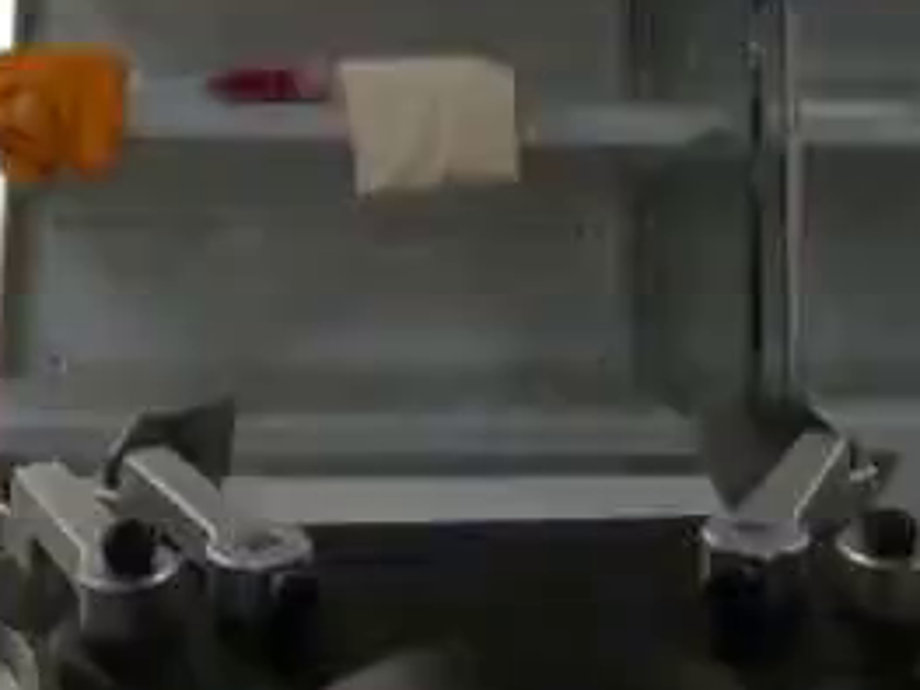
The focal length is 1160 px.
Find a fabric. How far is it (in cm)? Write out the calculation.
Location: (435, 103)
Opposite edges: (346, 128), (517, 118)
Size in pixels = sqrt((517 - 346)**2 + (128 - 118)**2) = 171 px
Physical size ~ 19.8 cm
Distance from the camera = focal length * physical size / size in pixels = 1160 * 19.8 / 171 = 134.3 cm
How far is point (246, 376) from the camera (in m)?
1.603
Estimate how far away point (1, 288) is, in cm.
165.7
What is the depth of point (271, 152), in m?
1.691
